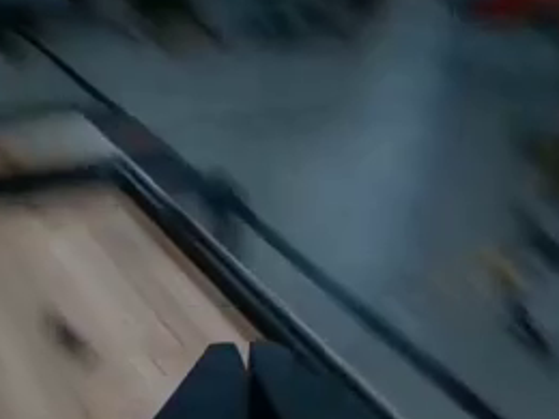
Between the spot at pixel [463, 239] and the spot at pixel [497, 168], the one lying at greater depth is the spot at pixel [497, 168].
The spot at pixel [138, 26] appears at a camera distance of 14.6 ft.
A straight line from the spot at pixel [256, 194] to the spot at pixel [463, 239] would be 2.4 ft long.
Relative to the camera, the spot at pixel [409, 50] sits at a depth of 14.8 ft.
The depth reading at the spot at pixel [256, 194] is 8.8 ft.
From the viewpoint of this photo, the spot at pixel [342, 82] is 13.1 ft away.
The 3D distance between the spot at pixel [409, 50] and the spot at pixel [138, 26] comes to 5.5 ft.
